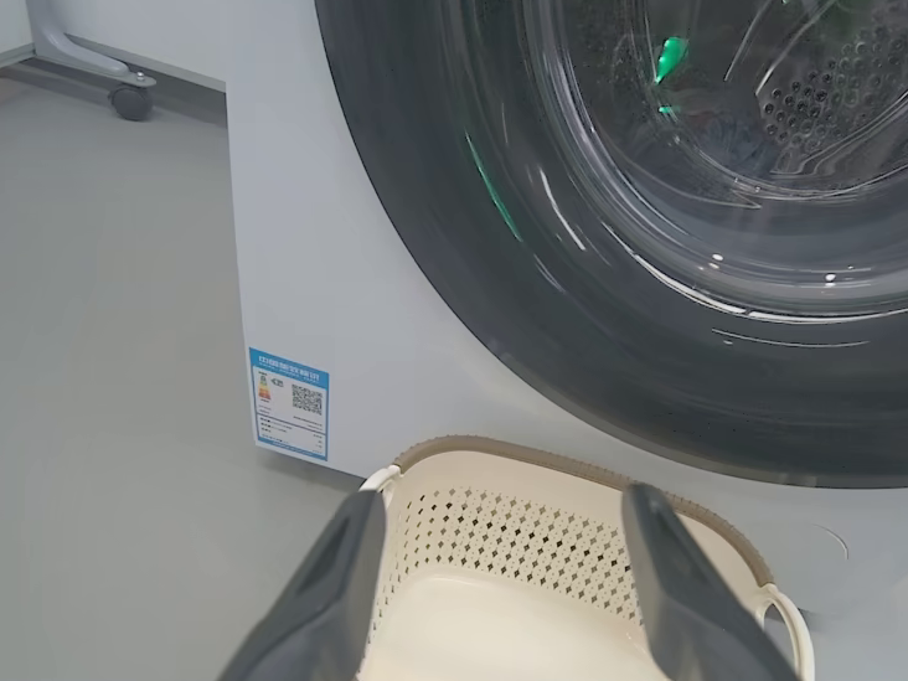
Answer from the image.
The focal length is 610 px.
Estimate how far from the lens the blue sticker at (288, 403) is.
The camera is 45.8 centimeters from the blue sticker at (288, 403).

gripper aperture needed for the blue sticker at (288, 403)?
It measures about 6.0 centimeters.

